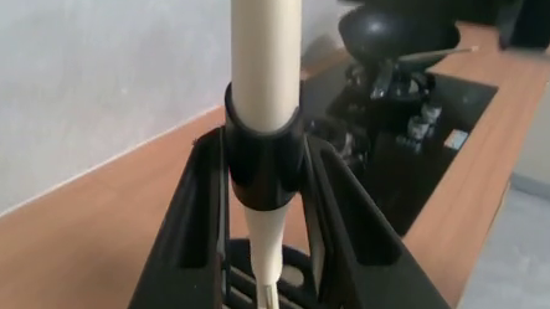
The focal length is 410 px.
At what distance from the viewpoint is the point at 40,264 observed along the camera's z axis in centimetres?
44.5

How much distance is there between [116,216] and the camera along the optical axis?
0.53m

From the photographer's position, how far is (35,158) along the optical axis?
0.52 metres

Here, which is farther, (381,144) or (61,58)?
(381,144)

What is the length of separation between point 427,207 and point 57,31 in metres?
0.57

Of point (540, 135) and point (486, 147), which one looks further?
point (540, 135)

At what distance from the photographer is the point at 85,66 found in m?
0.53

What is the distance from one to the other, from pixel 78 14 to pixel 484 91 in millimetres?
883

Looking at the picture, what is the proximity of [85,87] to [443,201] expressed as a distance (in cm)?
56.0

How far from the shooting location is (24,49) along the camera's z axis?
456mm

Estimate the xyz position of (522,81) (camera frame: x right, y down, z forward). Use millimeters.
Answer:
(595, -177, 1043)

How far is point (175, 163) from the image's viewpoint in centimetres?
65.5

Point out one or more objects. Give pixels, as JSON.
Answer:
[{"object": "handle", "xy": [267, 24]}]

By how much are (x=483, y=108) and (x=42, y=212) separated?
2.908 ft

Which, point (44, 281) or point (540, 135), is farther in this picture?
point (540, 135)

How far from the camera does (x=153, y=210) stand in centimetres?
55.0

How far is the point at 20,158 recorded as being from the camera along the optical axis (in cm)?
50.0

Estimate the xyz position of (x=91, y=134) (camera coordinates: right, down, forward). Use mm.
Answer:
(-279, -31, 585)
